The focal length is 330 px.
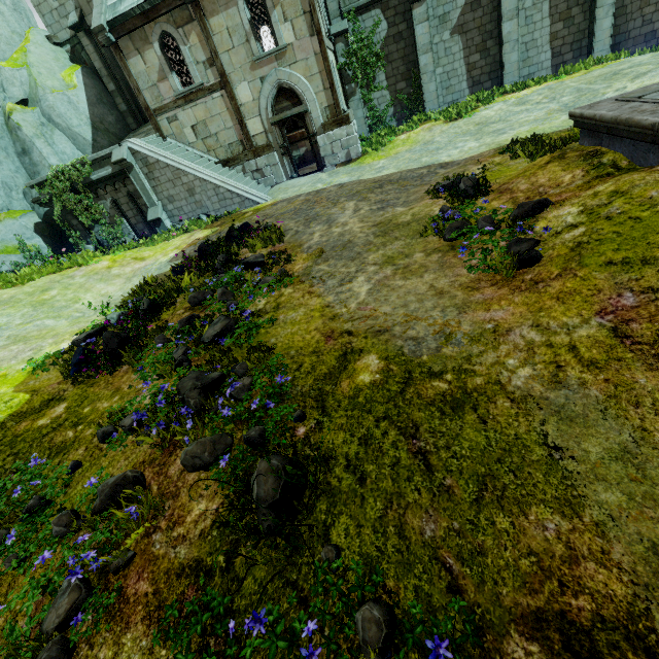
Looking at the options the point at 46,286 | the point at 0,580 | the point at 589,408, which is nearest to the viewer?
the point at 589,408

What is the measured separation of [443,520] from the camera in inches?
93.3

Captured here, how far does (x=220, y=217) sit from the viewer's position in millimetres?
14273

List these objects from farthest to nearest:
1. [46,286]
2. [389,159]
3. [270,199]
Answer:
1. [270,199]
2. [389,159]
3. [46,286]

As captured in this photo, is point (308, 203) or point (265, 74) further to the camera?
point (265, 74)

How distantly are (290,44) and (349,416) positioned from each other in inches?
615

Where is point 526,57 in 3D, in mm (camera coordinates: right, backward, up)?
(9388, -15688, 12967)

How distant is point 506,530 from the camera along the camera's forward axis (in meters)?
2.21

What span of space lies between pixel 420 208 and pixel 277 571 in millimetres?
7463

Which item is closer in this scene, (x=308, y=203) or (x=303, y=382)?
(x=303, y=382)

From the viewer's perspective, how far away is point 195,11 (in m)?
12.7

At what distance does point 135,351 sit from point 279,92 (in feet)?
43.9

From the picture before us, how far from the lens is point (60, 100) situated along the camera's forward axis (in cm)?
1625

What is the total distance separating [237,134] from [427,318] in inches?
592

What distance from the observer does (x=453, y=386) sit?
10.8ft

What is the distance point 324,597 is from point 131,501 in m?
2.28

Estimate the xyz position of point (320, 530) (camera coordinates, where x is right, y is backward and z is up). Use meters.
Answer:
(-0.07, -2.57, -1.57)

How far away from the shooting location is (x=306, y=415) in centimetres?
354

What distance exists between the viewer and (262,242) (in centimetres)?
873

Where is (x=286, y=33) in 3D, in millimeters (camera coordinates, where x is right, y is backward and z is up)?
(-1668, -12859, 11553)

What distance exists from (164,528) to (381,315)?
136 inches

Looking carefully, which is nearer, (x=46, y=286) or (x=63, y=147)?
(x=46, y=286)

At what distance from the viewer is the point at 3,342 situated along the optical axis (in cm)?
809
